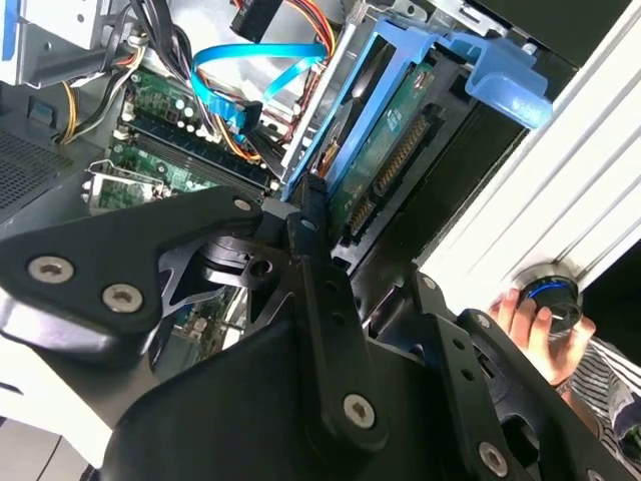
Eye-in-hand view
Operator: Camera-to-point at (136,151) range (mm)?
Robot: 380 millimetres
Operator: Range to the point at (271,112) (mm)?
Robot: 358 millimetres
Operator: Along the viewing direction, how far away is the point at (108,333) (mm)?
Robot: 61 millimetres
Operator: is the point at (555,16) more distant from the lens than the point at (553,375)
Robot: No
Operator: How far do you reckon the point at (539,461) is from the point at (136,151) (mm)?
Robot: 392 millimetres
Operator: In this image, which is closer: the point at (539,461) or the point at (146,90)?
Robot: The point at (539,461)
